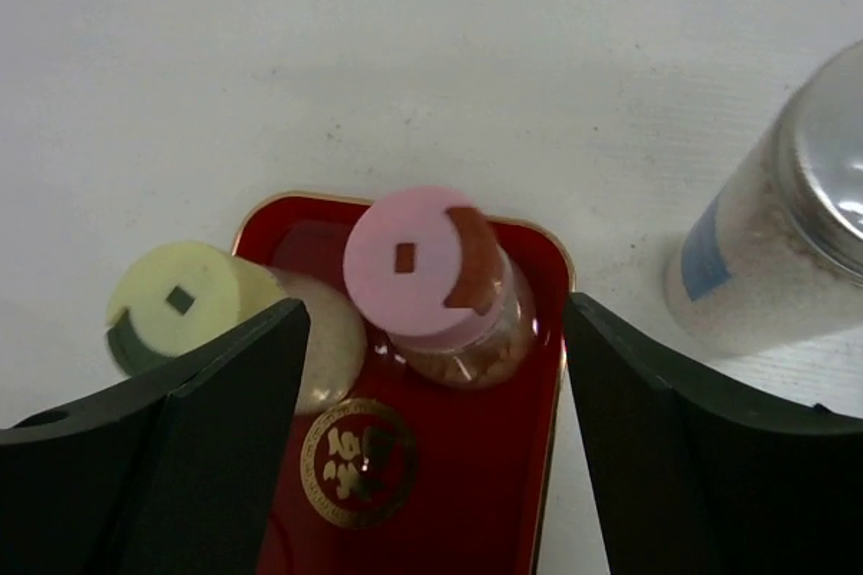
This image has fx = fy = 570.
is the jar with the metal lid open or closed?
It's closed, with the lid on.
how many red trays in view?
There is one red tray.
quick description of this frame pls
Two black gripper fingers are above a white surface with a red tray holding a pink-capped and a pale-yellow-capped jar, and a metal-lidded jar sits off to the right.
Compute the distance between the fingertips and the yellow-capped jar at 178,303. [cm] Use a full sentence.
Measured from the fingertips, the yellow-capped jar at 178,303 is 8.5 cm away.
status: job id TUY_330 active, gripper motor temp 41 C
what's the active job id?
TUY_330
